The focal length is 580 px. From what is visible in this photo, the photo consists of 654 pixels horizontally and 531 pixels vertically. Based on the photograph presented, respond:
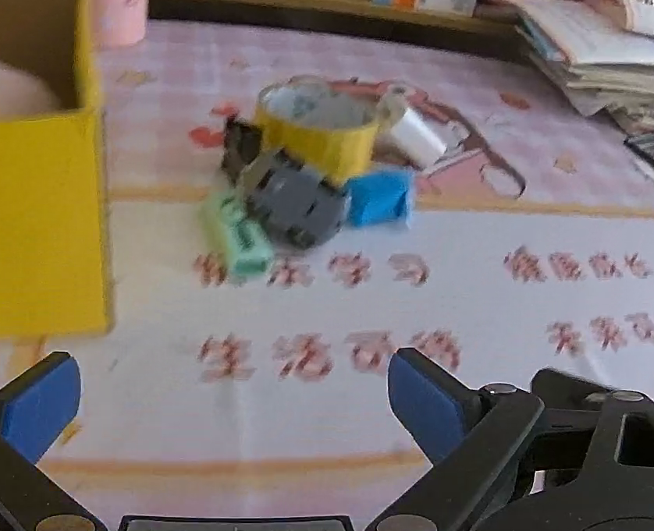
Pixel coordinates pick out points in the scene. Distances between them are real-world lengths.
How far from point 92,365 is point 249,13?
551mm

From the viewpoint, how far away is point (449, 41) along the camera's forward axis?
0.73 m

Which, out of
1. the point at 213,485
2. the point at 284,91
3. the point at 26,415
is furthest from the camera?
the point at 284,91

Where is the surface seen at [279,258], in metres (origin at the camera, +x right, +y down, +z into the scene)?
(-0.027, -0.004, 0.339)

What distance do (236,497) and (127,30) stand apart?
1.606ft

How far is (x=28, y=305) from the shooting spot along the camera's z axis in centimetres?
23.9

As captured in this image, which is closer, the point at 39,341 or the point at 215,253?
the point at 39,341

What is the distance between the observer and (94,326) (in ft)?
0.86

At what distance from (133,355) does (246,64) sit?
15.12 inches

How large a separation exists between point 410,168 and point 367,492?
0.28 m

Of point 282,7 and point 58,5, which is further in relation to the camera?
point 282,7

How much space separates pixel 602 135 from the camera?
1.975 ft

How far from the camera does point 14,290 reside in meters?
0.23

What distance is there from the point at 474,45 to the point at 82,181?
26.29 inches

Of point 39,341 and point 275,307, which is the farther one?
point 275,307

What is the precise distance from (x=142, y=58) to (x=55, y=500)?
544 millimetres

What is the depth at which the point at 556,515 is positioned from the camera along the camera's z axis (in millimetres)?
64

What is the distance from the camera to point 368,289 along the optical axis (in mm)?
333

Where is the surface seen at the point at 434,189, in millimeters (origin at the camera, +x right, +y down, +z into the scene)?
(82, -56, 434)

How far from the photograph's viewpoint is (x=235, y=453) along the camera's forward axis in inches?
9.33

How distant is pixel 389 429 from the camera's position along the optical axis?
0.860ft

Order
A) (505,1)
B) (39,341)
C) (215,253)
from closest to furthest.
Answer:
(39,341) → (215,253) → (505,1)

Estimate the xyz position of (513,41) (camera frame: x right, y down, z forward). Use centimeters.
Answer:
(26.9, -30.2, 74.1)
